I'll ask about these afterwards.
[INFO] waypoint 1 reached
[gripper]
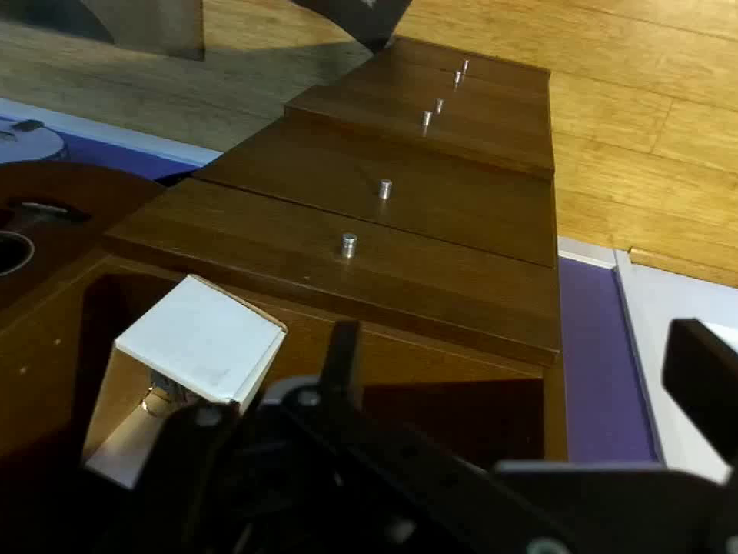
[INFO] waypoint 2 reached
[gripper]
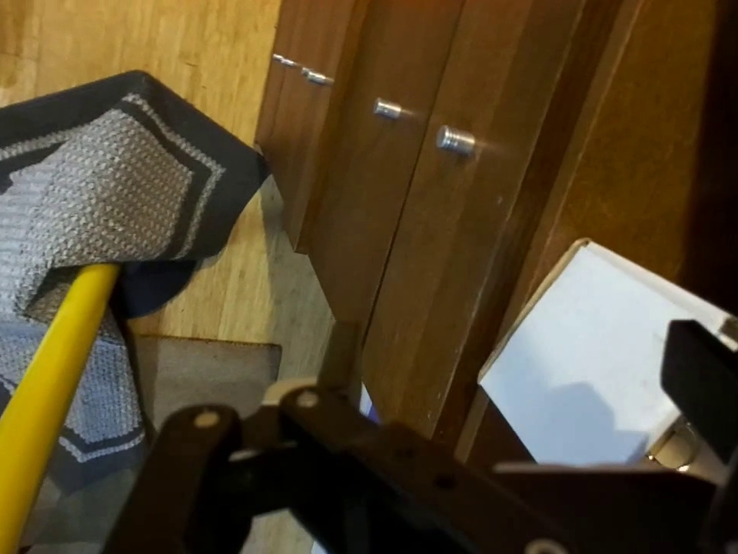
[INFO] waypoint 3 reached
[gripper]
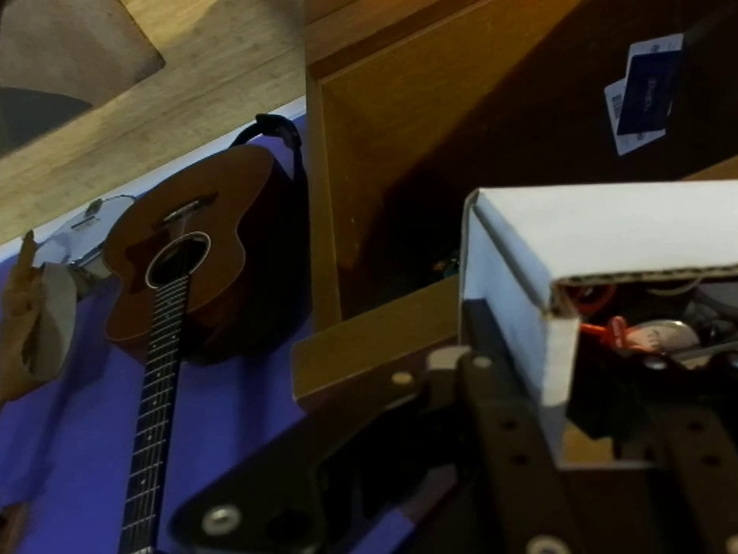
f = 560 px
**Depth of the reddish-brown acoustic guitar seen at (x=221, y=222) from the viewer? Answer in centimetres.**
I'd say 93.7 cm.

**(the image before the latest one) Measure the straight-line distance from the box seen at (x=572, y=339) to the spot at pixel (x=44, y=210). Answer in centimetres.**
About 116.3 cm apart.

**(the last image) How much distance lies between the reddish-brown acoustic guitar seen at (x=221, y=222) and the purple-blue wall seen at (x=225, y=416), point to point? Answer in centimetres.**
Straight line: 30.8 cm.

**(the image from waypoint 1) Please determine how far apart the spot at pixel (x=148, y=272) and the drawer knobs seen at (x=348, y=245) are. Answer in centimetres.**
The distance is about 15.4 cm.

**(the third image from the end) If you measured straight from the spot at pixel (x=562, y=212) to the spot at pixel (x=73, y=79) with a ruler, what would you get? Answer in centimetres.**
Close to 134.0 cm.

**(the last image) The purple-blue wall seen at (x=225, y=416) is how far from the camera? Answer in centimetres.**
About 85.6 cm.

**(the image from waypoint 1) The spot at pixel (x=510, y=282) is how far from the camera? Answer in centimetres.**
About 47.1 cm.

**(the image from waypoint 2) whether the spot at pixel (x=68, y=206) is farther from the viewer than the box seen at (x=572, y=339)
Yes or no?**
yes

